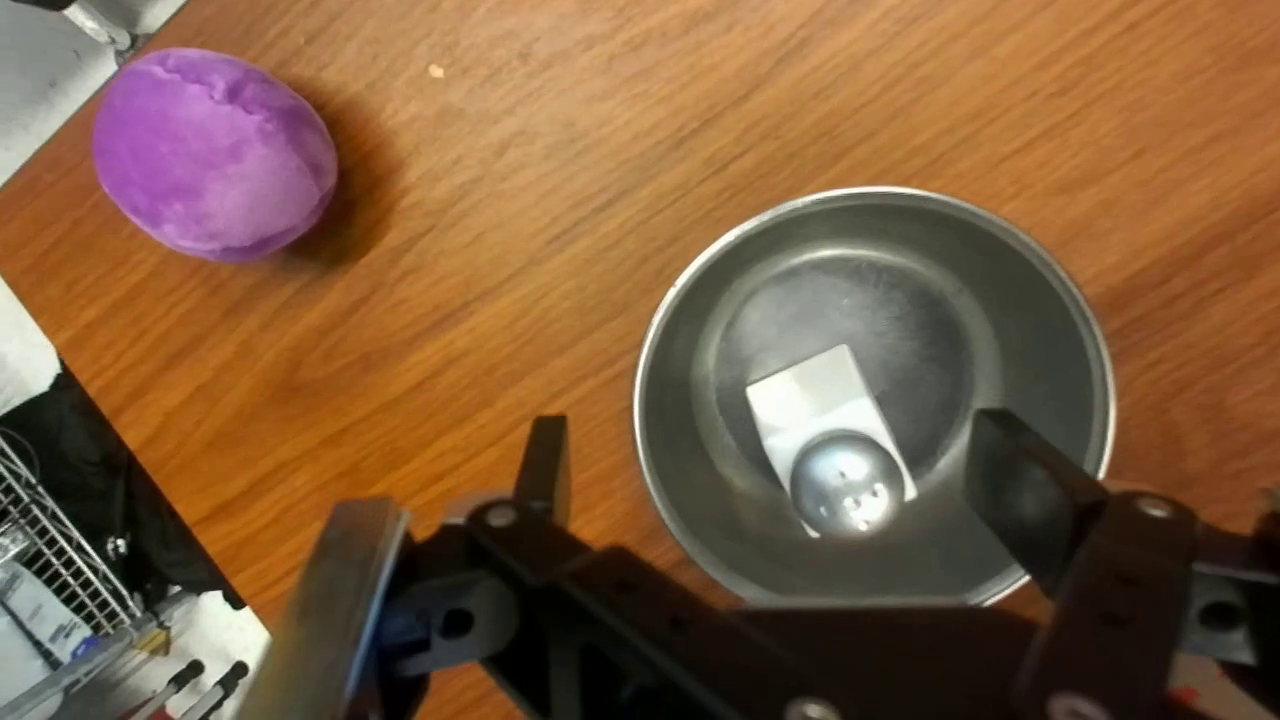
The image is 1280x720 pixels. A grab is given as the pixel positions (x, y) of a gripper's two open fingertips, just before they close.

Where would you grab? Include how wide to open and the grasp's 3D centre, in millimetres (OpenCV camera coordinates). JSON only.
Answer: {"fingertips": [[239, 24], [240, 291]], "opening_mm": 80, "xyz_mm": [-124, -62, 227]}

